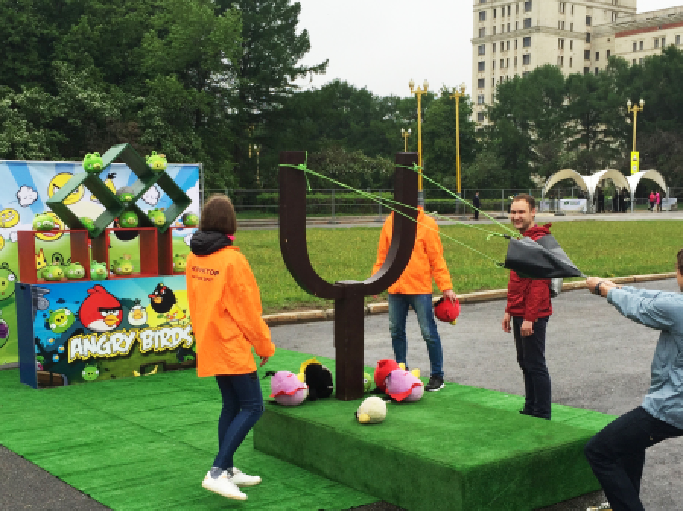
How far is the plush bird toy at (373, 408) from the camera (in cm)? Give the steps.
Opposite edges: (356, 410), (387, 410)
Actual size ≈ 20.4 cm
Size in pixels = 387 - 356 = 31 px
Focal length ≈ 830 px
Depth = focal length × actual size / size in pixels = 830 × 20.4 / 31 = 546.2 cm
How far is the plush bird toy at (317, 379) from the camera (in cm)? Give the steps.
Opposite edges: (308, 359), (325, 398)
Actual size ≈ 32.4 cm
Size in pixels = √((325 - 308)² + (398 - 359)²) = 43 px
Depth = focal length × actual size / size in pixels = 830 × 32.4 / 43 = 625.4 cm
